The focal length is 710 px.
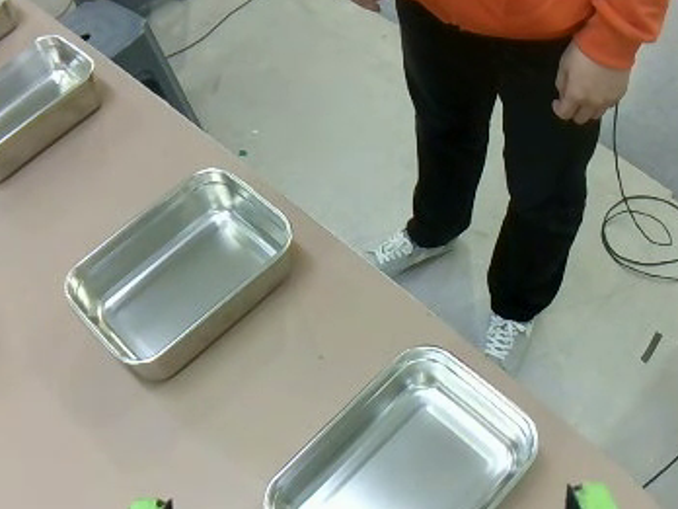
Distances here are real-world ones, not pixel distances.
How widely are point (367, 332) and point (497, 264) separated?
2.912ft

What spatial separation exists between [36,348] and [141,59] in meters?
1.212

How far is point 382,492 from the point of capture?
51.4cm

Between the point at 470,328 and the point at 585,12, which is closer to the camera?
the point at 585,12

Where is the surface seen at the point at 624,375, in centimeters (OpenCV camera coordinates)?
(65.9, 26.9, 150.9)

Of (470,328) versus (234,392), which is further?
(470,328)

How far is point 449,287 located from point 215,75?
1046mm

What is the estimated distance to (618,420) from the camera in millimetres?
1451

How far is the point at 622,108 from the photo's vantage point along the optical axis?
1981mm

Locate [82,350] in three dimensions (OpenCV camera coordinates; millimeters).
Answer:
(-232, 83, 601)

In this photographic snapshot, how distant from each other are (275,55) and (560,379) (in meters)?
1.340

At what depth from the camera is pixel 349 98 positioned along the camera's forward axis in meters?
2.056

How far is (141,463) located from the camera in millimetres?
540

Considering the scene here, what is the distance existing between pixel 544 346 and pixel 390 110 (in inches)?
33.07

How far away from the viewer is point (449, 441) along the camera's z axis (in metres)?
0.533

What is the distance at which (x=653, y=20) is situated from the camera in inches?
28.38

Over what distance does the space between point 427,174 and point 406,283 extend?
326 millimetres

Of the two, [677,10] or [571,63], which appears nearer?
[571,63]

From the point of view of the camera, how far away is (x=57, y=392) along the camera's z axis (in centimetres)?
57.9

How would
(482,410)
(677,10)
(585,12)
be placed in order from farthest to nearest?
(677,10) > (585,12) > (482,410)

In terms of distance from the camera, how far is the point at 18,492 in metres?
0.528

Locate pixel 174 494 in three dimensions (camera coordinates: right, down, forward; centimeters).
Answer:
(-13.1, 18.8, 52.3)

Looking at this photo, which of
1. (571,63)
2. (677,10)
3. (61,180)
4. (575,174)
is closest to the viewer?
(61,180)
